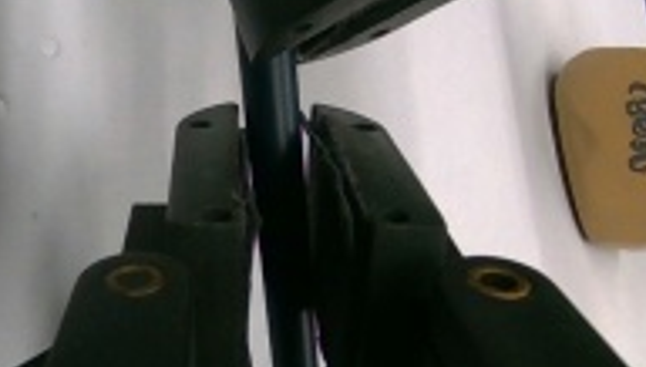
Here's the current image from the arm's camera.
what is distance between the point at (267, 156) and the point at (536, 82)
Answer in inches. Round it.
9 in
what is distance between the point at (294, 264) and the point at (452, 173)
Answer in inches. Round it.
5 in
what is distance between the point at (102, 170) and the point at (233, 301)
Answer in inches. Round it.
2 in
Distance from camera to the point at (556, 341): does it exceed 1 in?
yep
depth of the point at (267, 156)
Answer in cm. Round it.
9 cm
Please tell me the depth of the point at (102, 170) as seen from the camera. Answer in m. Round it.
0.12 m
